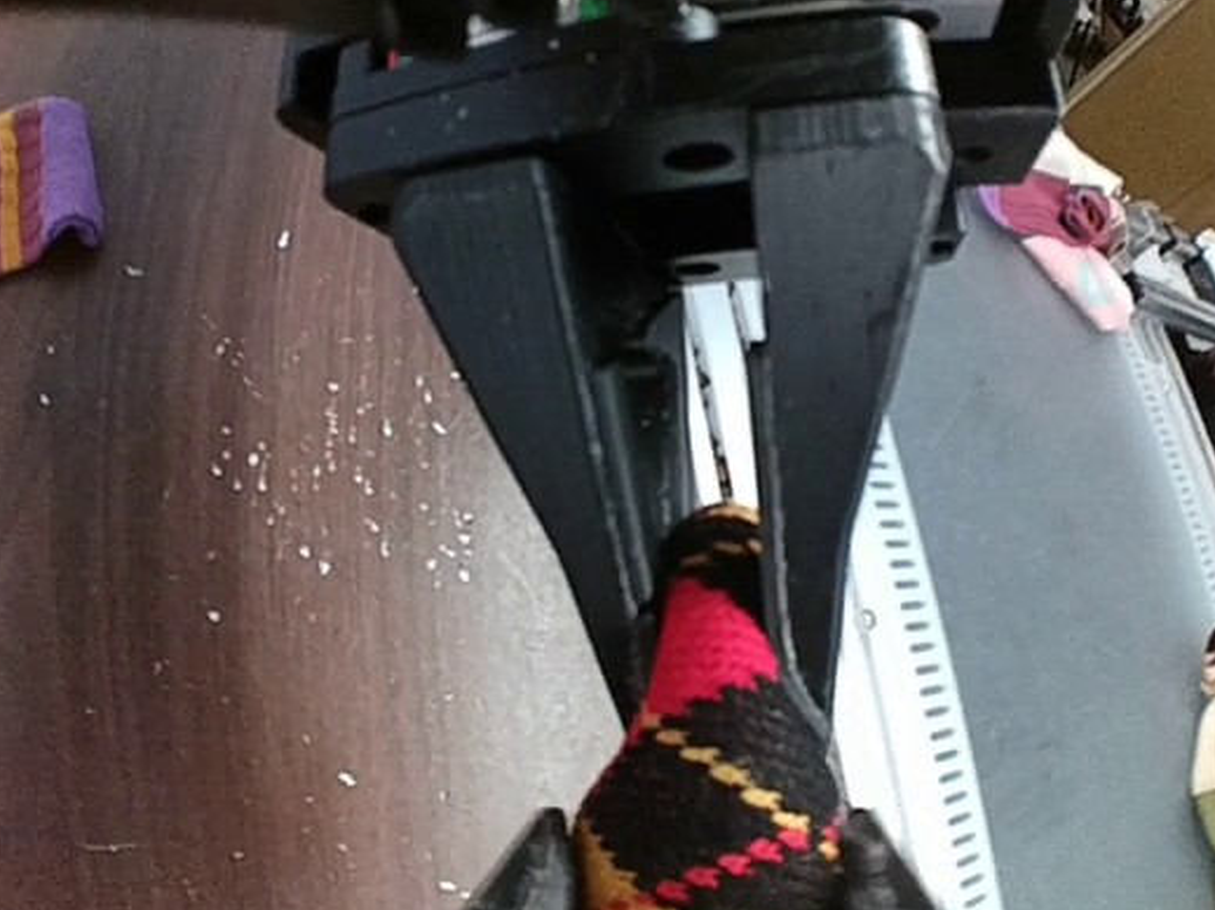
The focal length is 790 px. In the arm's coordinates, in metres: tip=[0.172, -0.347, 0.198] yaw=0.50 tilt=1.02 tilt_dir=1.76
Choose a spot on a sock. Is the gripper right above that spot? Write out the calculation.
Sock: pixel (704, 836)
Spot straight below the gripper: (705, 846)
Error right in the image ~ -0.011 m
Error up in the image ~ 0.001 m
Image right, in the arm's axes = (cos(yaw), sin(yaw)) = (cos(0.50), sin(0.50)) = (0.878, 0.479)
Image up, in the arm's axes = (-sin(yaw), cos(yaw)) = (-0.479, 0.878)
Move = error right * image right + error up * image up = -0.011 * (0.878, 0.479) + 0.001 * (-0.479, 0.878) = (-0.010, -0.004) m
Goal = tip + move = (0.172, -0.347) + (-0.010, -0.004) = (0.162, -0.351) m
Distance to move = sqrt((-0.010)**2 + (-0.004)**2) = 0.011 m
Lined up (within 0.02 m)? 0.011 < 0.02, so yes
